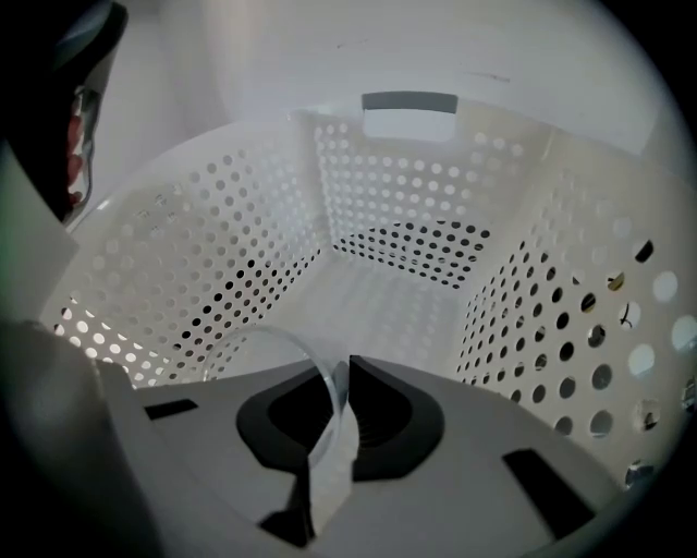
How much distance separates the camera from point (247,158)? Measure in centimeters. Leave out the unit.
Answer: 11.6
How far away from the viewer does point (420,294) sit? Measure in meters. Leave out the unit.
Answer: 0.219
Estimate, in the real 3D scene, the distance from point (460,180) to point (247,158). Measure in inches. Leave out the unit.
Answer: 7.5
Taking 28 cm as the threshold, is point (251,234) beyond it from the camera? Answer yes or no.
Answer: no
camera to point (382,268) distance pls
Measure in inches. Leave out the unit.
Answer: 9.7
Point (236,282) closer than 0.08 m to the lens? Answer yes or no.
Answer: no
